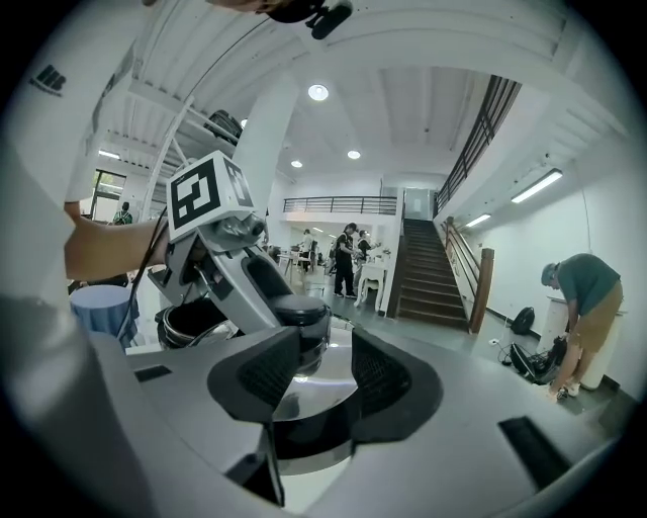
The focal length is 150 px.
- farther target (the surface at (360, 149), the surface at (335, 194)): The surface at (335, 194)
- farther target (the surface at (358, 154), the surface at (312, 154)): The surface at (312, 154)
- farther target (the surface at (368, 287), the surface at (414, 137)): The surface at (414, 137)
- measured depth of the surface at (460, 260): 8.8 ft
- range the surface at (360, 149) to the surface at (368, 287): 20.5 ft
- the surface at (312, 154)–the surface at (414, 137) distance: 15.2 ft
